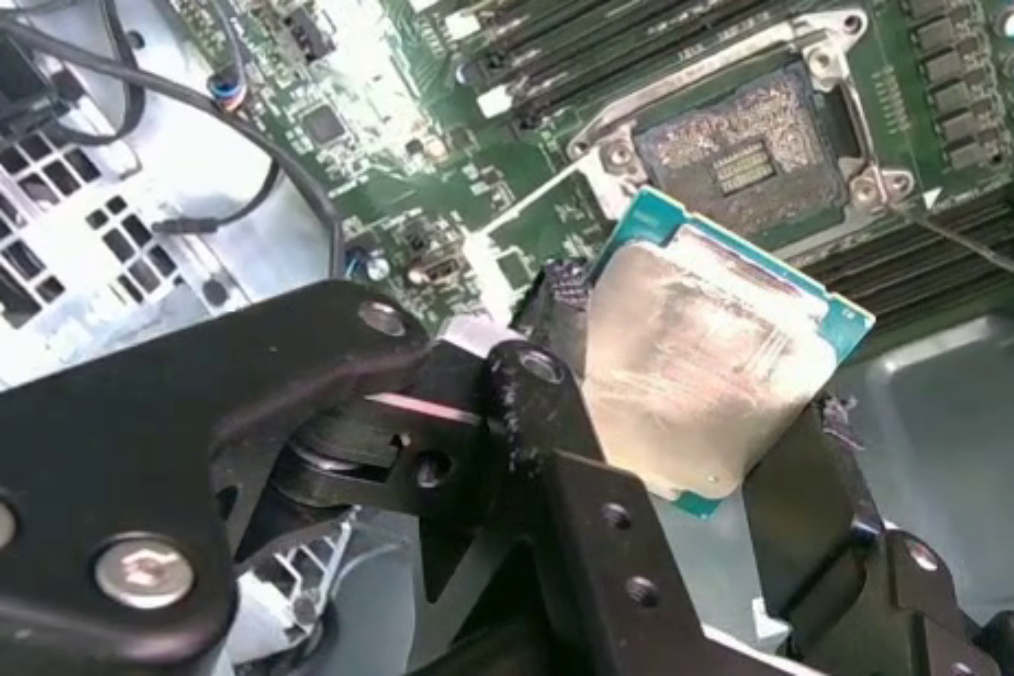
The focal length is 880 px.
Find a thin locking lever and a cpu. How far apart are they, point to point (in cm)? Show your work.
Thin locking lever: at (982, 246), depth: about 30.7 cm
Cpu: at (710, 369), depth: about 14.6 cm
Offset across the image: about 12.5 cm
Depth offset = 30.7 - 14.6 = 16.1 cm
Total distance = sqrt(offset across the image^2 + depth offset^2) = sqrt(12.5^2 + 16.1^2) = 20.4 cm
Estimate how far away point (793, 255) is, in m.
0.311
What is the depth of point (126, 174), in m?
0.312
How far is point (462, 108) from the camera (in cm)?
28.5
